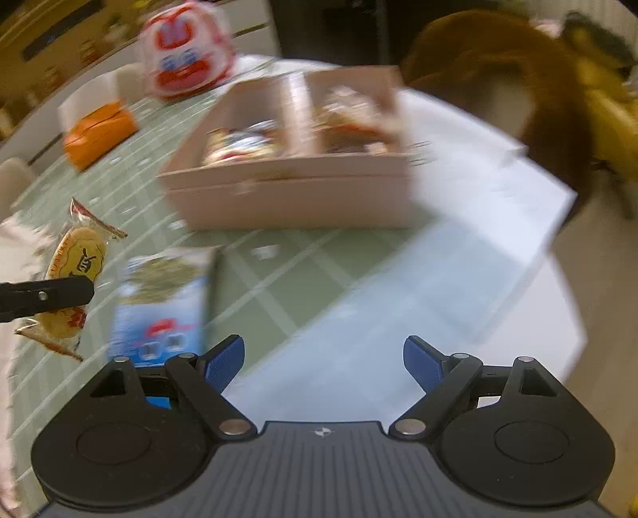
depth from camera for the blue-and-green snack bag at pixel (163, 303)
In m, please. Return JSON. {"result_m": 0.197}
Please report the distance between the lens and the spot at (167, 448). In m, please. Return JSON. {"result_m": 0.044}
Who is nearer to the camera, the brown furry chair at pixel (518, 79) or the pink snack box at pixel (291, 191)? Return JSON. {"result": "pink snack box"}
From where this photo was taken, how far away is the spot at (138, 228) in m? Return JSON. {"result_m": 0.281}
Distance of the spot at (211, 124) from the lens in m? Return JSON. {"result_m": 0.279}
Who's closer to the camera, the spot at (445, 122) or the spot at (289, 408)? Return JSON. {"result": "spot at (289, 408)"}
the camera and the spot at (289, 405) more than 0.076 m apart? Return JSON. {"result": true}
